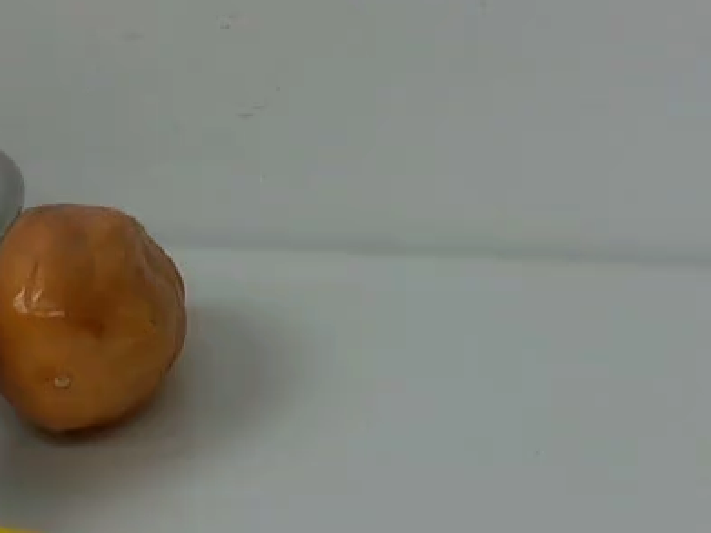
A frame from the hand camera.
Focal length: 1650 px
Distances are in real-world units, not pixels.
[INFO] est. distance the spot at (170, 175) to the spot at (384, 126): 7.9 centimetres
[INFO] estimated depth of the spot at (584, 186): 56.6 centimetres
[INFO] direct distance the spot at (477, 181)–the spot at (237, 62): 9.1 centimetres
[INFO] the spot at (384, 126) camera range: 56.7 centimetres
